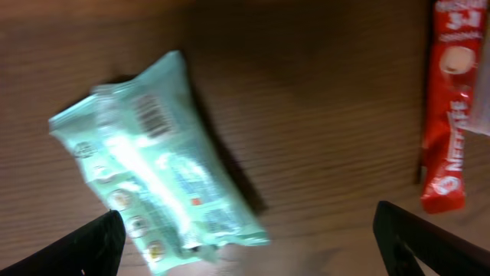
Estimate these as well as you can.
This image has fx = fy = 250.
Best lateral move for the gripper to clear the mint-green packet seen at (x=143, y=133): right.
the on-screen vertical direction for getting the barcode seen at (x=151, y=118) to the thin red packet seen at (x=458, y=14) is up
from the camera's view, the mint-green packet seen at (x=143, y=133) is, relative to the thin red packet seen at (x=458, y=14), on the left.
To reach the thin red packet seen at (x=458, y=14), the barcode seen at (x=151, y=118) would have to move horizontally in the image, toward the right.
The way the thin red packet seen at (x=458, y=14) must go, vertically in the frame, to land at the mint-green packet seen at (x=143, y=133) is down.
